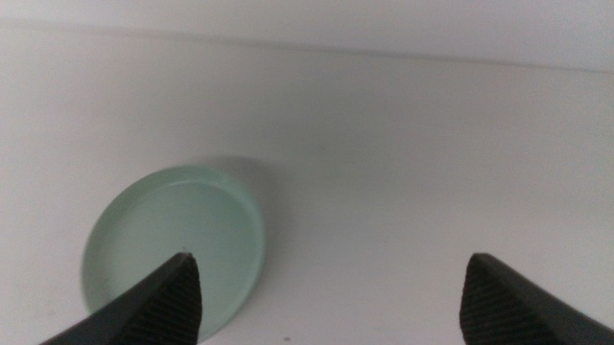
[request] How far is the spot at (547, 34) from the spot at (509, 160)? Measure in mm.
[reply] 143
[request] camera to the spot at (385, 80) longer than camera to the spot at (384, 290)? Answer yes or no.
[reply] Yes.
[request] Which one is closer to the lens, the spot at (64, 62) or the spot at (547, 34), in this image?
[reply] spot at (547, 34)
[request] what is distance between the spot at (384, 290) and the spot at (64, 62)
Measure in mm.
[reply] 535
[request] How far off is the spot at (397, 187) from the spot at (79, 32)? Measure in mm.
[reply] 511
